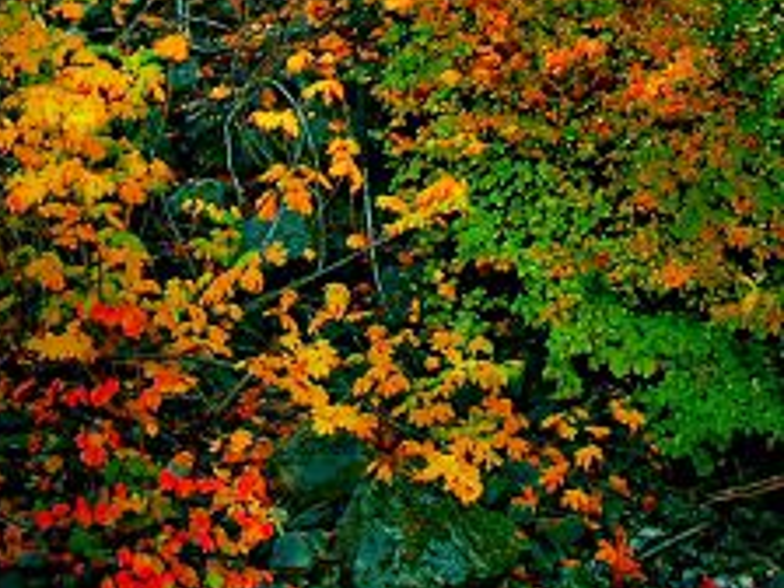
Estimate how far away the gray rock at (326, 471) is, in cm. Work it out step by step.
Endpoints: (274, 463), (365, 463)
Actual size ≈ 36.9 cm
Size in pixels = 365 - 274 = 91 px
Focal length ≈ 1510 px
Distance from the camera = focal length * actual size / size in pixels = 1510 * 36.9 / 91 = 612.3 cm
